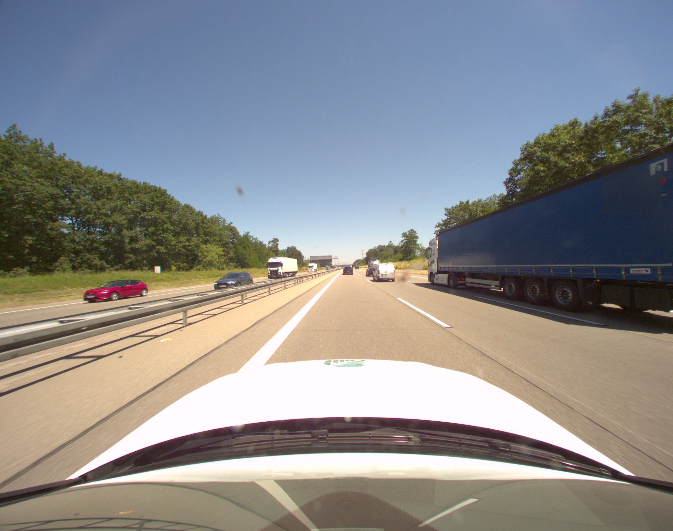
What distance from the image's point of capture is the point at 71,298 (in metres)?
21.4

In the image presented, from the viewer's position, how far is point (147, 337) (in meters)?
5.80

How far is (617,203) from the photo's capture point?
6435mm

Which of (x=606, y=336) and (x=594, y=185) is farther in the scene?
(x=594, y=185)

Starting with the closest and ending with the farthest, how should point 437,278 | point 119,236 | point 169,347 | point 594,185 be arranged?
point 169,347 → point 594,185 → point 437,278 → point 119,236

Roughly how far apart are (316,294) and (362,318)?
23.4 feet

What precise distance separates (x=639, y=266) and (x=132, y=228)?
6018 cm

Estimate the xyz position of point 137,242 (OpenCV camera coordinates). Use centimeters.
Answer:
(-3694, -381, 4571)

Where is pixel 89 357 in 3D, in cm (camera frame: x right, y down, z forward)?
(-452, 166, 452)

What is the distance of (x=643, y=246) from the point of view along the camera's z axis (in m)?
5.89

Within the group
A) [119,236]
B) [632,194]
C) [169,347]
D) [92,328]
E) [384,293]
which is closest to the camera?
[92,328]

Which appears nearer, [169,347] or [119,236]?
[169,347]

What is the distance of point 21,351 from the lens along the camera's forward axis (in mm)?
3190

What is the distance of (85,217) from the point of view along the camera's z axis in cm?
3594

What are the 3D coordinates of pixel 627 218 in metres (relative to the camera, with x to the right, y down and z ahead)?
(7.07, -1.11, 6.21)

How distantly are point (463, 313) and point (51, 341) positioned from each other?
29.5 feet

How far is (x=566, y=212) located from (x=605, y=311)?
3057 millimetres

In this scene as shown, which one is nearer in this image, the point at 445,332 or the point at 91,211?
the point at 445,332

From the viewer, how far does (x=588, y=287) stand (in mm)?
7293

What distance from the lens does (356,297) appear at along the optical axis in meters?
12.3

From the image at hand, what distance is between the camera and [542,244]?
8.87 m

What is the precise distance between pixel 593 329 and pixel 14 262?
55.3 metres

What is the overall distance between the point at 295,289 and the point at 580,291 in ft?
47.3
